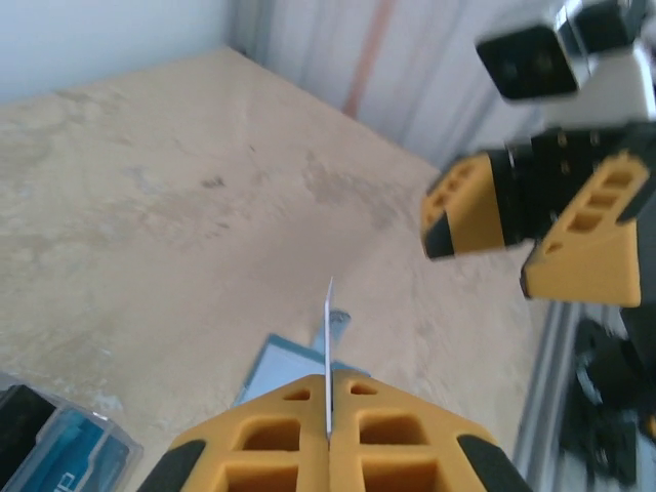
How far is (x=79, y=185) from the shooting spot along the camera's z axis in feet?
1.462

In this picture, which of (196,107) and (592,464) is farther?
(196,107)

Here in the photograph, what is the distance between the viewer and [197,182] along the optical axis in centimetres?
49.8

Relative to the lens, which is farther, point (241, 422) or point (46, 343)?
point (46, 343)

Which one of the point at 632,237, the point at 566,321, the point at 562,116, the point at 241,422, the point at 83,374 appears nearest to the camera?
the point at 241,422

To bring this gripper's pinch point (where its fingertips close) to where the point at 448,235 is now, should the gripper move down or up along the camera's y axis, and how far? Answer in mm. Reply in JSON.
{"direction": "up", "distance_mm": 39}

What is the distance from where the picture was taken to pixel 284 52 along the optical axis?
80.2cm

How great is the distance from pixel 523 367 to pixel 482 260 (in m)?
0.156

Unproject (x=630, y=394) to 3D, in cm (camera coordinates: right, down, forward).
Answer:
(30.2, 14.8, 38.9)

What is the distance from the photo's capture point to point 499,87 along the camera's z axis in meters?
0.209

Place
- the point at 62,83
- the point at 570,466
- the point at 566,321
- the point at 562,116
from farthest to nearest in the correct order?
the point at 62,83 > the point at 566,321 > the point at 570,466 > the point at 562,116

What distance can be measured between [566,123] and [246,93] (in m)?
0.569

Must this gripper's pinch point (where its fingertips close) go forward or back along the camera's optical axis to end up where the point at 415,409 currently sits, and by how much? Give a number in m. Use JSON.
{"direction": "back", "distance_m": 0.023}

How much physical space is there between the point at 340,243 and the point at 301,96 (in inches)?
14.02

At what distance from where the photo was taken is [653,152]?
15.7cm

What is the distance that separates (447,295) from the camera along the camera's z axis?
483mm

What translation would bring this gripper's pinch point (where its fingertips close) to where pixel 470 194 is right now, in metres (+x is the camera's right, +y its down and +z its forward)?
(0.079, -0.061, 0.122)

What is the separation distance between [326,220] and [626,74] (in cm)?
36.4

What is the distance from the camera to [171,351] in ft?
1.138

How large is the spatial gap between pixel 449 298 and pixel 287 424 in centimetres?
43.9

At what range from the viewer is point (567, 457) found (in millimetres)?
378

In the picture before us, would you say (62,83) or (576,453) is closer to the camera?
(576,453)

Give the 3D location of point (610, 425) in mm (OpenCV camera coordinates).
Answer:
(292, 186, 403)

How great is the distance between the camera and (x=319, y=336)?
0.395 metres

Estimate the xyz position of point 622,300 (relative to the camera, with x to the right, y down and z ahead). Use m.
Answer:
(0.112, 0.021, 0.148)

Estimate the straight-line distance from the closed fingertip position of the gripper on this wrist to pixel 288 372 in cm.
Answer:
27.7

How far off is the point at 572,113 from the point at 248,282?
316 millimetres
